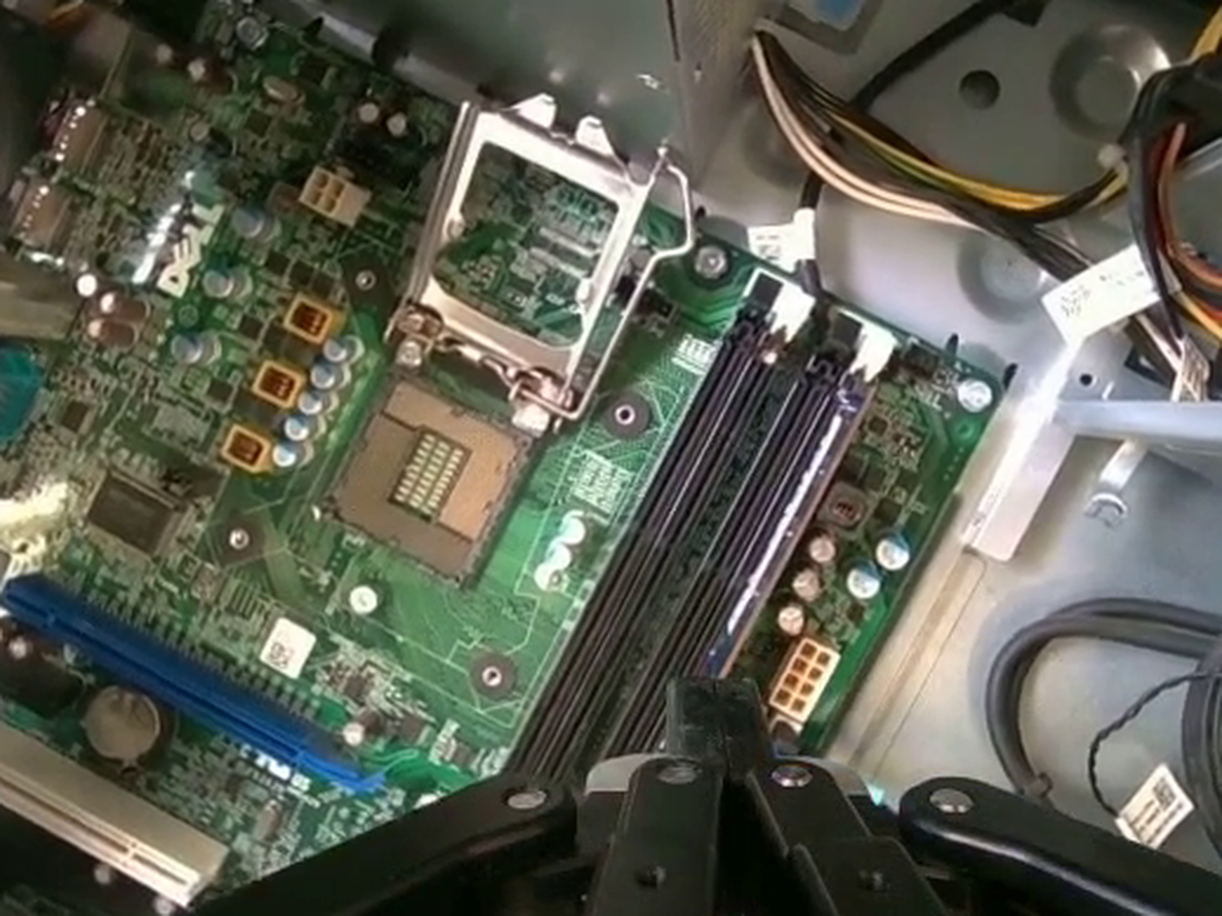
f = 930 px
**Would a 8 cm slot accommodate the CPU socket widthwise? Write 1 for yes and 0 for no.**
1

**Based on this photo, what's the distance between the green board located at [180, 340] and the CPU socket located at [434, 474]? Answer in a sentence.**
In the real scene, the green board and the CPU socket are separated by 7.1 cm, point to point.

**What depth does the camera see the green board at? Answer in a sentence.**
The green board has a depth from the camera of 23.0 cm.

